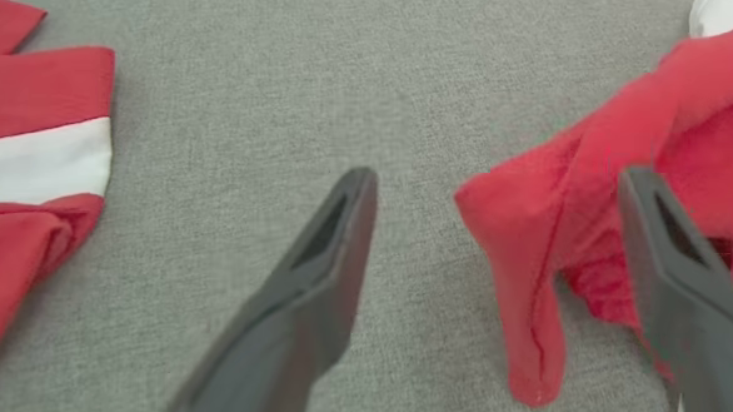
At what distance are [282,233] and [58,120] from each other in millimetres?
93

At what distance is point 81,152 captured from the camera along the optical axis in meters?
0.236

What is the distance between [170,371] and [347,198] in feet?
0.378

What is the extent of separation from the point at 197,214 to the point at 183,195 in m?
0.010

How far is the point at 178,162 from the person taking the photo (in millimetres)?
240

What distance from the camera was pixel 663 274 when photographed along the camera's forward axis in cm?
7.5

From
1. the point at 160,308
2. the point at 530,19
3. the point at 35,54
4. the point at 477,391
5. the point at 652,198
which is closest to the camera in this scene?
the point at 652,198

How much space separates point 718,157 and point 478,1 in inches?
6.90

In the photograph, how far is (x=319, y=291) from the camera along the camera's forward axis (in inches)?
3.33

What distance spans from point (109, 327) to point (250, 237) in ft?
0.153

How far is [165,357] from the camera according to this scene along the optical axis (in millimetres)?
195

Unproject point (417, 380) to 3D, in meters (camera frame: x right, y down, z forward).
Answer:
(0.015, 0.050, 0.186)

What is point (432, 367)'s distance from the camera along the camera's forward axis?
0.187 metres

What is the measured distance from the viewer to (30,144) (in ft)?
0.758

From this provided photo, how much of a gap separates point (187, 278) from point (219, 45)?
12.2 cm

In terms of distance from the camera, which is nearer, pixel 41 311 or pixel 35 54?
pixel 41 311

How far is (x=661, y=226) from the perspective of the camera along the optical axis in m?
0.081

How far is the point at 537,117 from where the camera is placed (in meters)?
0.243

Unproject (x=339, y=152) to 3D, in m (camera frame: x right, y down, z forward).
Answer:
(-0.010, -0.021, 0.237)

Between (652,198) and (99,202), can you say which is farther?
(99,202)

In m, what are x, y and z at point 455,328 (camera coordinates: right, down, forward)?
(0.027, 0.037, 0.193)

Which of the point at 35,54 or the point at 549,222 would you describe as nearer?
the point at 549,222

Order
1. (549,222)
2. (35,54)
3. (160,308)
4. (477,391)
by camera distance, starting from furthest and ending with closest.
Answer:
1. (35,54)
2. (160,308)
3. (477,391)
4. (549,222)
